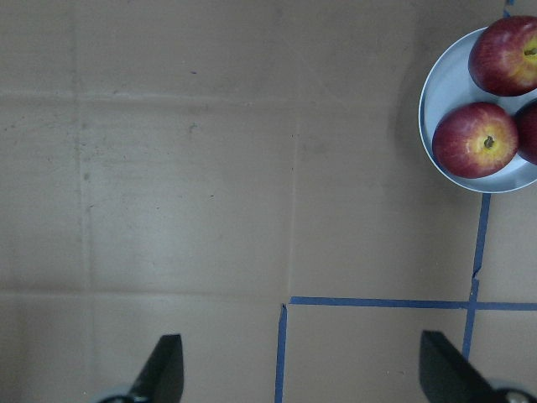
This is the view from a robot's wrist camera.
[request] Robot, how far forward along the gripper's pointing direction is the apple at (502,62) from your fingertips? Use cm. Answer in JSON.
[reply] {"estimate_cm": 23.3}
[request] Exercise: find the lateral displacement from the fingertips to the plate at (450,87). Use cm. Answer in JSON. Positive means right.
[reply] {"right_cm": 19.2}
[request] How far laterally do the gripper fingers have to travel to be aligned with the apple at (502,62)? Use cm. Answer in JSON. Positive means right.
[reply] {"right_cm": 21.4}
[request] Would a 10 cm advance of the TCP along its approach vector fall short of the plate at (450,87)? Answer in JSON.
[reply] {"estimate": true}
